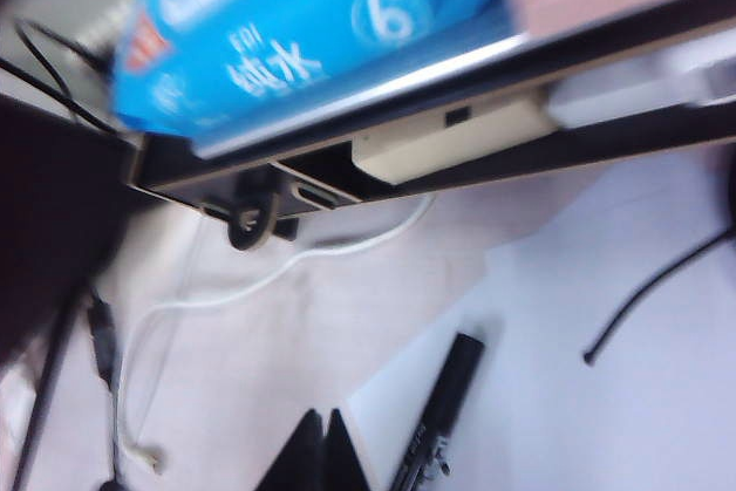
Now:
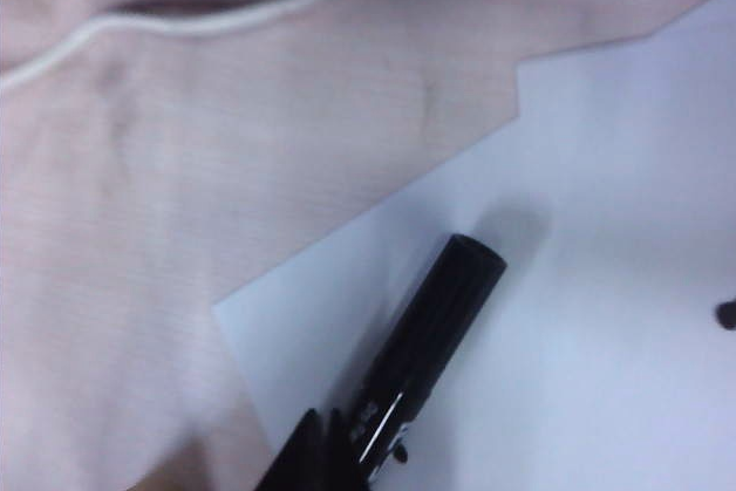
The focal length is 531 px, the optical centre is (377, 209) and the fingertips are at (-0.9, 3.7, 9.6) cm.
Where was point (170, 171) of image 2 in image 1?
[328, 325]
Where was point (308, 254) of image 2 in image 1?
[395, 360]
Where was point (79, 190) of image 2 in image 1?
[280, 343]
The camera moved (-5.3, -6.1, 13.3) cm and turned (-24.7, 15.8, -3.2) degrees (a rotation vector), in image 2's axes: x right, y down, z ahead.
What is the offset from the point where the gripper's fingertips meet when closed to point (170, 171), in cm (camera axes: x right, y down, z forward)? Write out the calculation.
Same point in image 1: (328, 325)
Lens distortion: small
Corrected for the turn = (328, 325) rotated by (24.7, -15.8, 3.2) degrees = (170, 83)
Disparity in y = 83 − 171 = -88 px
Pixels from centre = 83 − 209 = -126 px
Depth = (focal length × move down − pixels from centre × move ahead) ÷ disparity = (531 × (-6.1) − (-126) × 13.3) ÷ (-88) = (-3239.1 − (-1675.8)) ÷ (-88) = -1563.3 ÷ (-88) = 17.8 cm
Right of the camera = (x − centre x) × depth ÷ focal length = (170 − 377) × 17.8 ÷ 531 = -6.9 cm
Down from the camera = (y − centre y) × depth ÷ focal length = (171 − 209) × 17.8 ÷ 531 = -1.3 cm
From the fingertips = (right, down, depth) − fingertips = (-6.9, -1.3, 17.8) − (-0.9, 3.7, 9.6) = (-6.0, -5.0, 8.2) cm
Is that point where the fingertips would close? no
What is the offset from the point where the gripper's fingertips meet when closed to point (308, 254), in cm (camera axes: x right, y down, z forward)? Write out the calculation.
Same point in image 1: (395, 360)
Lens distortion: small
Corrected for the turn = (395, 360) rotated by (24.7, -15.8, 3.2) degrees = (243, 123)
Disparity in y = 123 − 254 = -131 px
Pixels from centre = 123 − 209 = -86 px
Depth = (focal length × move down − pixels from centre × move ahead) ÷ disparity = (531 × (-6.1) − (-86) × 13.3) ÷ (-131) = (-3239.1 − (-1143.8)) ÷ (-131) = -2095.3 ÷ (-131) = 16.0 cm
Right of the camera = (x − centre x) × depth ÷ focal length = (308 − 377) × 16.0 ÷ 531 = -2.1 cm
Down from the camera = (y − centre y) × depth ÷ focal length = (254 − 209) × 16.0 ÷ 531 = 1.4 cm
From the fingertips = (right, down, depth) − fingertips = (-2.1, 1.4, 16.0) − (-0.9, 3.7, 9.6) = (-1.2, -2.3, 6.4) cm
Is that point where the fingertips would close? no
